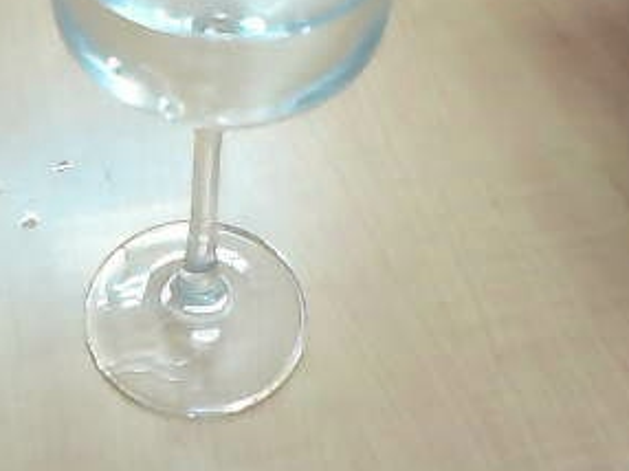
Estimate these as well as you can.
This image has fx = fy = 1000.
please estimate depth for pixel column 581, row 155
1) 27.8cm
2) 19.4cm
3) 57.0cm
4) 39.8cm
=> 4
Estimate the camera's range to pixel column 339, row 188.
1) 37.3cm
2) 77.2cm
=> 1
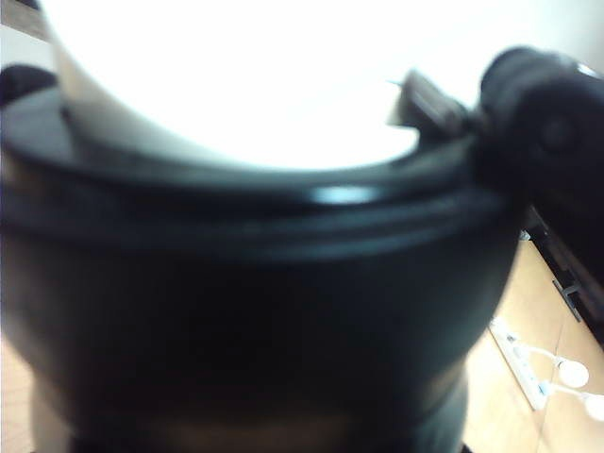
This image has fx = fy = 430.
please estimate depth for pixel column 522, row 435
1) 113.3cm
2) 77.3cm
=> 1
Estimate the camera's range to pixel column 20, row 417.
1) 28.0cm
2) 13.9cm
=> 1
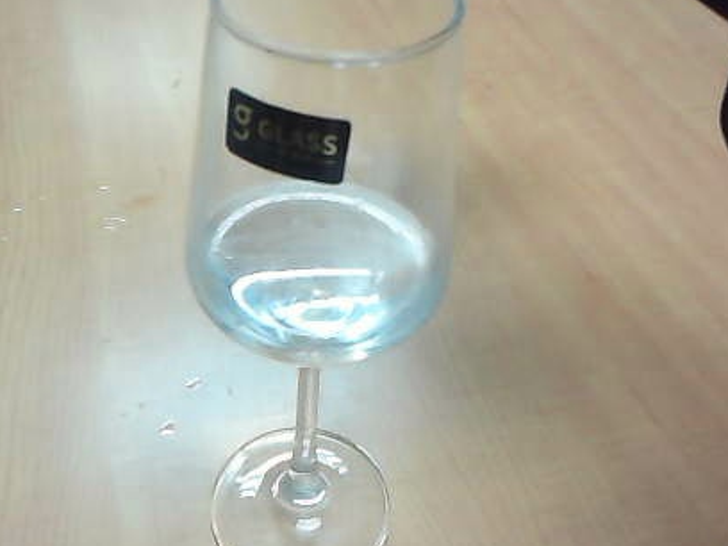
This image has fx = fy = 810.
please estimate depth for pixel column 264, row 398
1) 37.0cm
2) 8.3cm
3) 22.5cm
4) 13.7cm
=> 1
Estimate the camera's range to pixel column 661, row 323.
1) 25.3cm
2) 8.9cm
3) 15.0cm
4) 42.8cm
=> 4
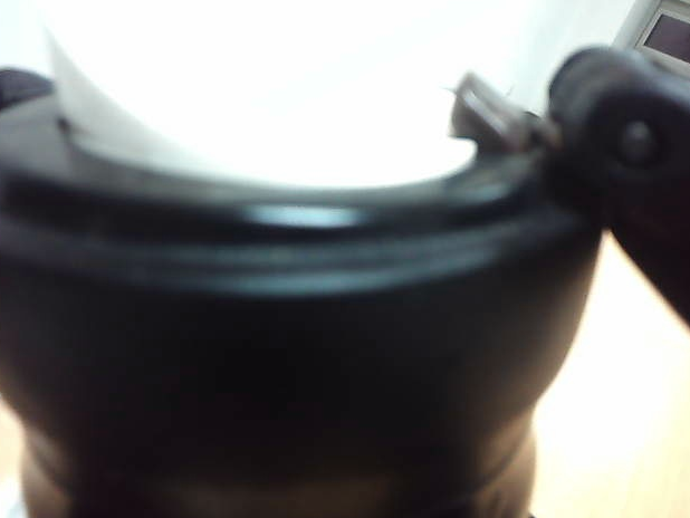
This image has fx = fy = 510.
please estimate depth for pixel column 655, row 367
1) 161.5cm
2) 76.5cm
=> 2
Estimate the camera's range to pixel column 641, row 287.
1) 69.6cm
2) 100.8cm
=> 2
